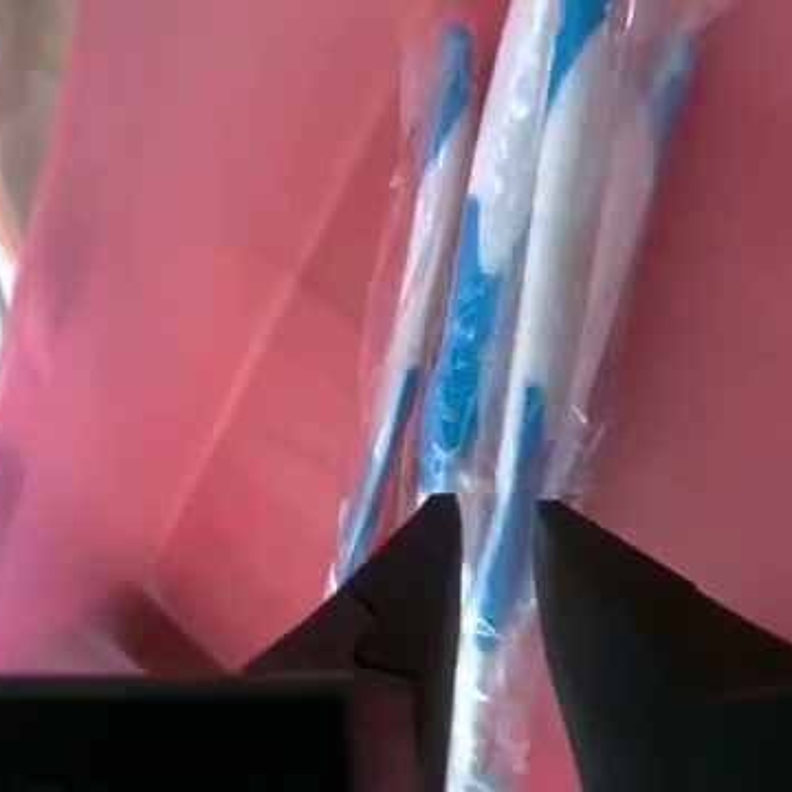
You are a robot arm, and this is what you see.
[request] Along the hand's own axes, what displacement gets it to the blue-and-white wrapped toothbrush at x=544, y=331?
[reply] right by 0.3 in, up by 1.1 in, forward by 0.6 in
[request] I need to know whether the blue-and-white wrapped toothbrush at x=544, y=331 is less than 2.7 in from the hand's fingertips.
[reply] yes
